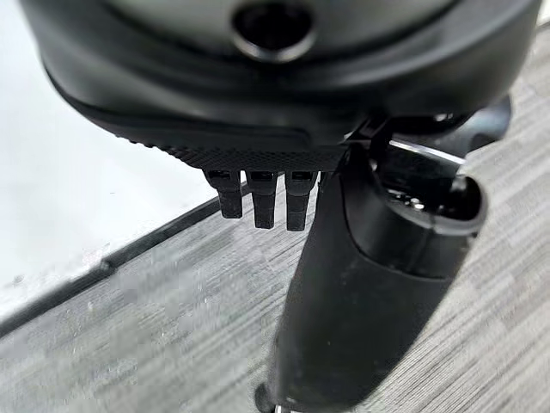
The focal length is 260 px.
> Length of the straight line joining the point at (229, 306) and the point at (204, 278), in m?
approximately 0.082 m
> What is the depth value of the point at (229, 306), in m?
approximately 0.549 m
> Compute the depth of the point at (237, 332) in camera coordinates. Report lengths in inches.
approximately 21.2 in
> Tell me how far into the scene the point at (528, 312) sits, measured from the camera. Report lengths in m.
approximately 0.590 m
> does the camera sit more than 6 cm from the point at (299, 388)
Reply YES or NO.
YES
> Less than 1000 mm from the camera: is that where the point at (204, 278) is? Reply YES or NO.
YES
